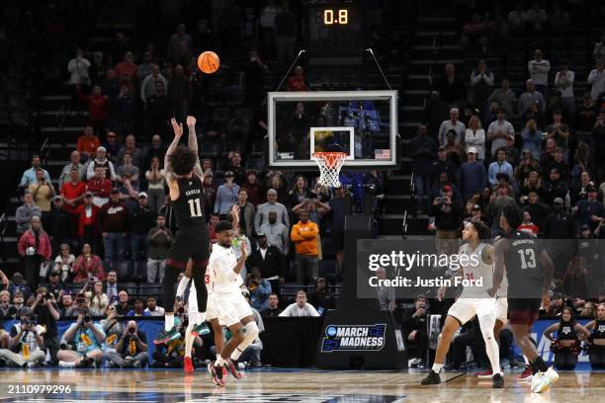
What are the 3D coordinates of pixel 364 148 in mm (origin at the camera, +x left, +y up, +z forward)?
(-1062, 909, 20031)

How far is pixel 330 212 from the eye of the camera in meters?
24.4

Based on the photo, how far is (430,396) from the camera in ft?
45.6

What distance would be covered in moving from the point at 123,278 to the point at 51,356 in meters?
2.94

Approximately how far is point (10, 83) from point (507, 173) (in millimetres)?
13750

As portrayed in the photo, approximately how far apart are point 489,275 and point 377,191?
10.2m

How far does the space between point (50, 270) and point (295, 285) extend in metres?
5.25

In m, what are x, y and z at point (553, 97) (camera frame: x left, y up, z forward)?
(-5.67, 2.36, 26.36)

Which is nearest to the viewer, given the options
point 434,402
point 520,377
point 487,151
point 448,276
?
point 434,402

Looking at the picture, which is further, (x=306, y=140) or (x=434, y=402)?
(x=306, y=140)

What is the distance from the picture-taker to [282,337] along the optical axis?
21406 millimetres

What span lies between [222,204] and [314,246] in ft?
7.69

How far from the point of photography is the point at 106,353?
2198 cm

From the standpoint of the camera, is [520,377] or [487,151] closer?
[520,377]

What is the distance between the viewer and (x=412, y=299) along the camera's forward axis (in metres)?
22.4

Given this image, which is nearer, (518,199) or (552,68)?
(518,199)

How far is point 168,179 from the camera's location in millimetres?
14039

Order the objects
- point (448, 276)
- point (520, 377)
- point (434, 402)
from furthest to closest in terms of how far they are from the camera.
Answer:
1. point (448, 276)
2. point (520, 377)
3. point (434, 402)

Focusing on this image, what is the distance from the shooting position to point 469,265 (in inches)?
607

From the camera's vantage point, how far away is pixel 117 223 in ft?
81.7

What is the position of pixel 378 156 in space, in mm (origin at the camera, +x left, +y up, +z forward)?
(-1287, 765, 19828)

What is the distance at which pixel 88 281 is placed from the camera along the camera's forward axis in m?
23.5

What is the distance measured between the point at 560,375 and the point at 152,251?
9197 mm
